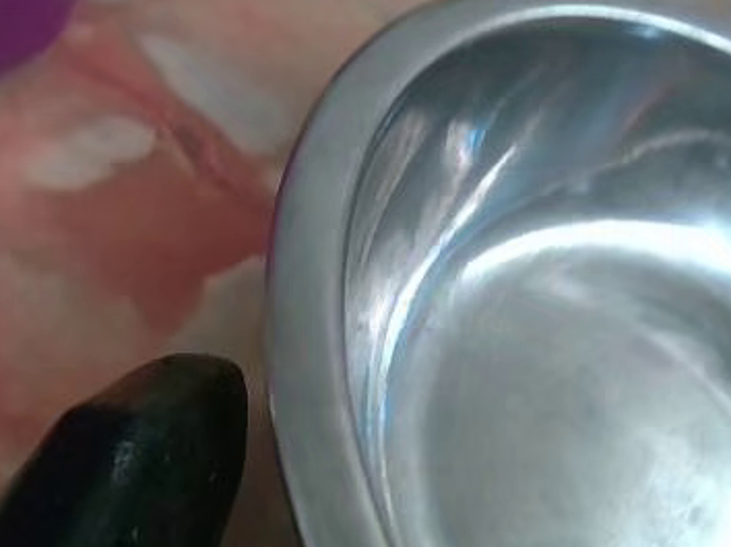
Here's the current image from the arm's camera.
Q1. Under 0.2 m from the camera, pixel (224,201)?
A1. yes

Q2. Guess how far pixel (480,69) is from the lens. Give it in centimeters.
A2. ~13.3 cm

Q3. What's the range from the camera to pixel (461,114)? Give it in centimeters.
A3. ~13.5 cm

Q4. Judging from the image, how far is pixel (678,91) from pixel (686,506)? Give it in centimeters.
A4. ~7.7 cm

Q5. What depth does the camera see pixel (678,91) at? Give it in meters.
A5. ~0.155 m

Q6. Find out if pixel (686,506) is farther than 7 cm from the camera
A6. yes

